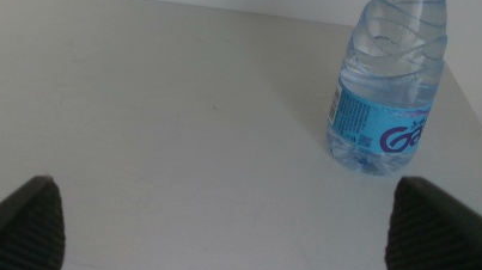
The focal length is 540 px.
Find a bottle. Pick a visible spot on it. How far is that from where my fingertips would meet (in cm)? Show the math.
Where the fingertips would meet: at (226, 216), depth ≈ 11.9 cm
Bottle: at (390, 72), depth ≈ 34.8 cm
Forward = object depth - fingertip depth = 34.8 - 11.9 = 22.9 cm
Right of the fingertips ≈ 11.9 cm
Down from the fingertips ≈ -3.1 cm
Total distance = √(forward² + right² + down²) = √(22.9² + 11.9² + (-3.1)²) = 26.0 cm
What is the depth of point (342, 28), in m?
0.64
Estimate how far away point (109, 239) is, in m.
0.31
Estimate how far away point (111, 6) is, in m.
0.63
